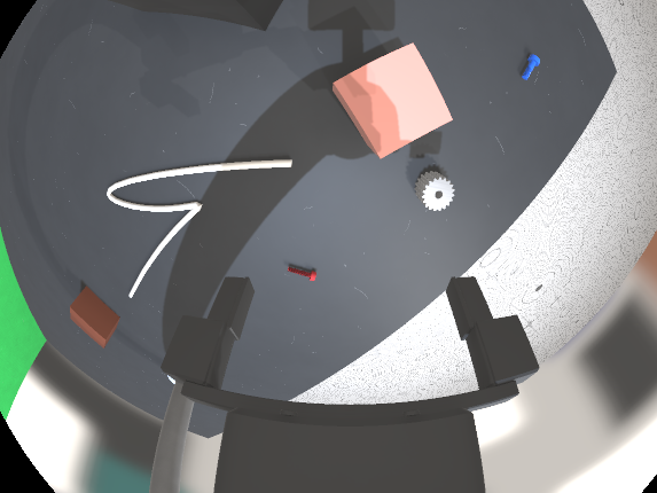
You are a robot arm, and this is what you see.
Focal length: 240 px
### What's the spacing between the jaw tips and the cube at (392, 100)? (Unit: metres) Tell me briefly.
Straight-line range from the fingertips to the cube at (392, 100): 0.102m.

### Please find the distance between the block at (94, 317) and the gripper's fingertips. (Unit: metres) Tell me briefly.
Distance from the claw tips to the block at (94, 317) is estimated at 0.444m.

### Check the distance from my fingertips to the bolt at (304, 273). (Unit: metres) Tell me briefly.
The separation between the fingertips and the bolt at (304, 273) measures 0.135m.

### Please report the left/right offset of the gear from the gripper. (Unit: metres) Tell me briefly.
For the fingers to line up with the gear, the hand should shift 0.063m right.

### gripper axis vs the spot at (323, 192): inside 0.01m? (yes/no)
no

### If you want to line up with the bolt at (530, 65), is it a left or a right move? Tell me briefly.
To bring the tool in line with the bolt at (530, 65), nudge it right.

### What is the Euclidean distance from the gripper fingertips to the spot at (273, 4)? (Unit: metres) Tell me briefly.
The spot at (273, 4) sits 0.190m from the gripper's fingertips.

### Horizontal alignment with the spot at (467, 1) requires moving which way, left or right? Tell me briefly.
From the hand's current position, the spot at (467, 1) is to the right.

